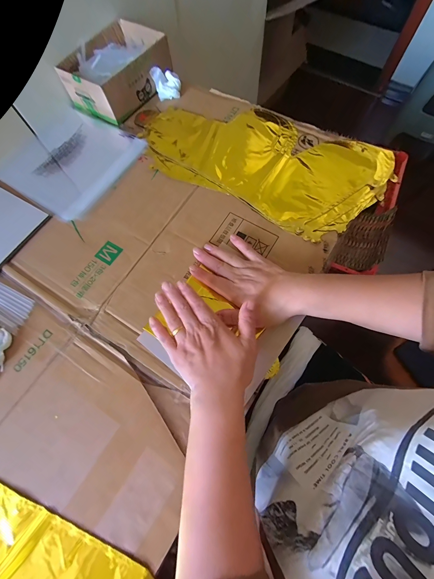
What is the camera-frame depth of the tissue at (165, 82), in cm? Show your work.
Edges: (159, 68), (160, 100)
True span across the line of sight ≈ 6.4 cm
Apparent span = √((160 − 159)² + (100 − 68)²) = 32 px
Focal length ≈ 250 px
Depth = focal length × true span ÷ apparent span = 250 × 6.4 ÷ 32 = 50.0 cm
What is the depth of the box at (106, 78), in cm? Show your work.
Edges: (76, 107), (163, 33)
True span across the line of sight ≈ 22.7 cm
Apparent span = √((163 − 76)² + (107 − 33)²) = 114 px
Depth = focal length × true span ÷ apparent span = 250 × 22.7 ÷ 114 = 49.8 cm
